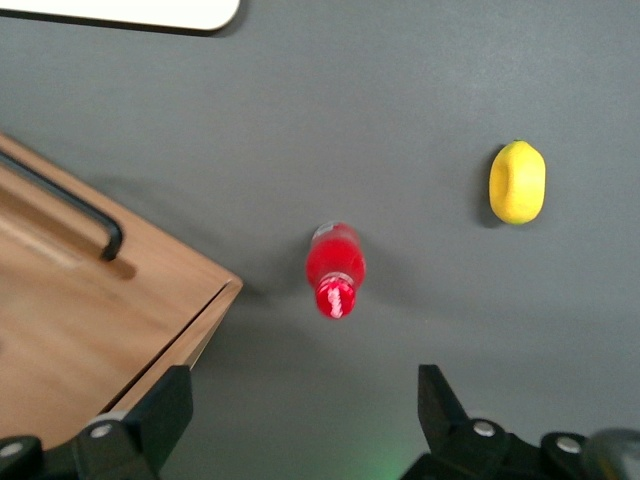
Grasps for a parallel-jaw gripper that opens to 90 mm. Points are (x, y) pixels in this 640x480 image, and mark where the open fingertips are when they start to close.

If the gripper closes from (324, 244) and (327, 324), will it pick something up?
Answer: Yes

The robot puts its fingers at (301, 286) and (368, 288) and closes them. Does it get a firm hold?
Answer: Yes

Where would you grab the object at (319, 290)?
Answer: [[300, 264], [374, 290]]

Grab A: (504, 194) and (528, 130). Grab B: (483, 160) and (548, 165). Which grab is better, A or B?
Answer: B

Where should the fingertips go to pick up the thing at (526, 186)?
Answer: [[477, 195], [545, 198]]

